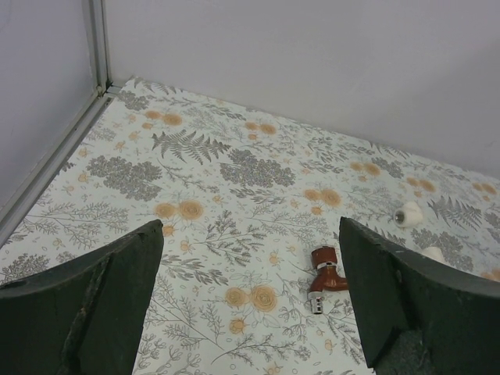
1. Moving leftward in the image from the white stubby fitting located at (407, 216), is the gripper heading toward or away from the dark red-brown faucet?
toward
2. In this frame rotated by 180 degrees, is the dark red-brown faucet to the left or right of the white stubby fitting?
right
